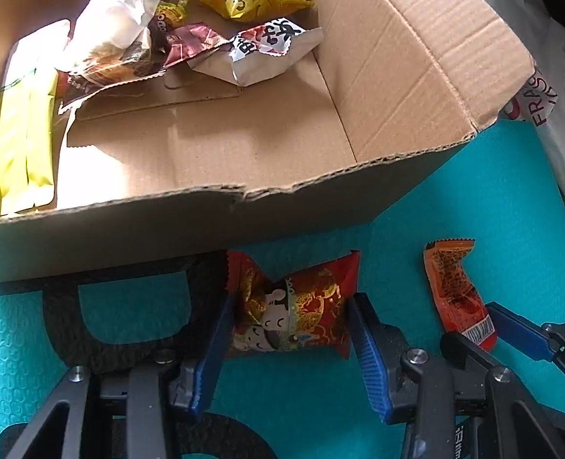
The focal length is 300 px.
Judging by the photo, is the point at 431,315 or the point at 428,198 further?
the point at 428,198

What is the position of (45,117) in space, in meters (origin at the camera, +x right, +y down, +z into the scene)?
(-0.134, -0.062, 0.122)

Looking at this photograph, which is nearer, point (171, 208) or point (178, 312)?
point (171, 208)

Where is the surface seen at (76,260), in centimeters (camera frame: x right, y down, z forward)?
(-7.9, 1.2, 9.5)

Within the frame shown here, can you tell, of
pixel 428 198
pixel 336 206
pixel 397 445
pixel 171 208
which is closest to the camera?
pixel 171 208

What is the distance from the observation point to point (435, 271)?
0.493ft

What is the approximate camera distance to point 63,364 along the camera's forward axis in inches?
4.25

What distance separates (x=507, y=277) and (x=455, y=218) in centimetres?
6.9

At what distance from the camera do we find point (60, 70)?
123 mm

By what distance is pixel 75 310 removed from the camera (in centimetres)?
11.8

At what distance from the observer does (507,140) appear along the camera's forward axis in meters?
0.221

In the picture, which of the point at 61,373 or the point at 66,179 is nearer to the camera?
the point at 61,373

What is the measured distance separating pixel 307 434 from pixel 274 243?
0.329 feet

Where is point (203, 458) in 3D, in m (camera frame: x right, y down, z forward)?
(-0.039, 0.113, 0.113)

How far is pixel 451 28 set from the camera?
0.288 feet

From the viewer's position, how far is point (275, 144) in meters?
0.167

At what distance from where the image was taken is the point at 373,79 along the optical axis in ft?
0.463

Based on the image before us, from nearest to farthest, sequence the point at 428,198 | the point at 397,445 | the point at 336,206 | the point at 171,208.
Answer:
the point at 171,208 < the point at 336,206 < the point at 397,445 < the point at 428,198

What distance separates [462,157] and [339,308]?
171 millimetres

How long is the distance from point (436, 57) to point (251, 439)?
0.191 meters

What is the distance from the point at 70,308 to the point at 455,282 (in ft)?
0.671

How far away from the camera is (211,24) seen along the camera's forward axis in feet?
0.617

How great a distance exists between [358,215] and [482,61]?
8.8cm
